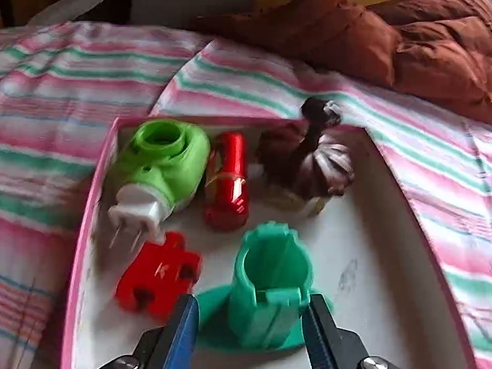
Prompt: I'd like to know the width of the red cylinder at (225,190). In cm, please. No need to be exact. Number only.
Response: 2

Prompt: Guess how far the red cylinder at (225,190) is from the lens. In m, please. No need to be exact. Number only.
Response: 0.18

